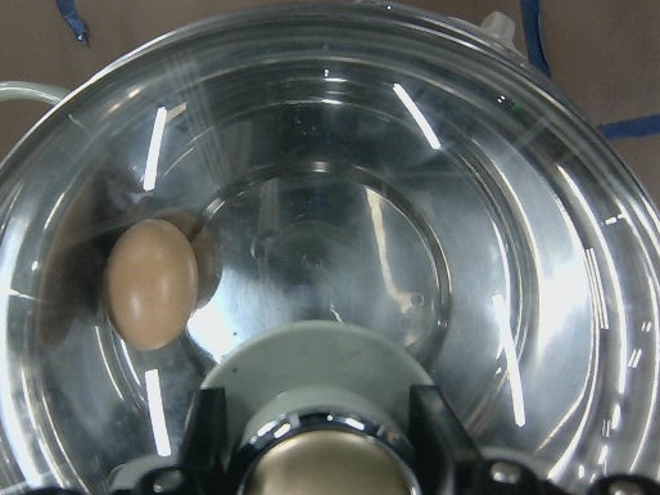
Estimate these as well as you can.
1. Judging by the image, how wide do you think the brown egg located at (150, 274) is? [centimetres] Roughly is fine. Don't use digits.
Four centimetres.
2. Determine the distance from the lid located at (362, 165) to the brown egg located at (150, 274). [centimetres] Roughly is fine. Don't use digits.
Eleven centimetres.
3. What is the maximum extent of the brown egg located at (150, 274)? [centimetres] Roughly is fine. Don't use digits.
Six centimetres.
